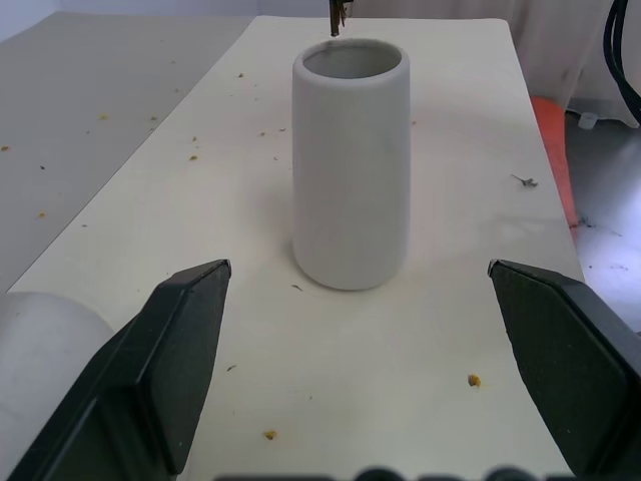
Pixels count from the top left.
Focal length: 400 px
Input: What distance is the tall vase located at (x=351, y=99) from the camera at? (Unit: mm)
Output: 180 mm
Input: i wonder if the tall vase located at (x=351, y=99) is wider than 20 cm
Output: no
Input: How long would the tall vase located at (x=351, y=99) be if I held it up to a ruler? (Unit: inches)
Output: 5.8 in
